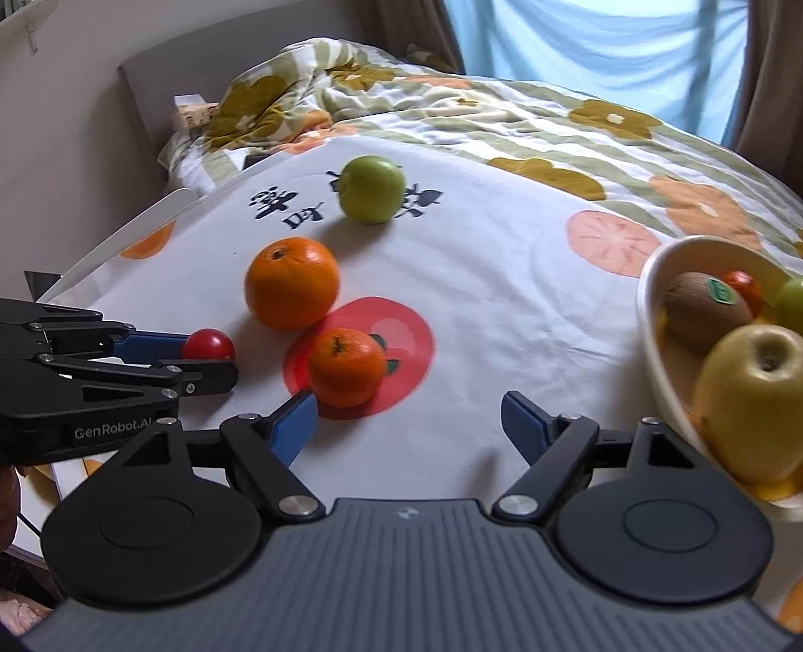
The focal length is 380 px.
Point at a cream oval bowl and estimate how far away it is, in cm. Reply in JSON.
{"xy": [652, 300], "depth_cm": 17.1}
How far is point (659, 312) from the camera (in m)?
0.18
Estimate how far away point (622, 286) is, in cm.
21.4
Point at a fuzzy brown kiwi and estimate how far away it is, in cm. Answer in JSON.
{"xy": [705, 311], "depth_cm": 14.8}
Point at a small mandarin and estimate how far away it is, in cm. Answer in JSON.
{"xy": [347, 365], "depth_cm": 16.3}
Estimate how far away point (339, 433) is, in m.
0.17
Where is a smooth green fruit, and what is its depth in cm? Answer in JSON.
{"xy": [373, 188], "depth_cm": 25.5}
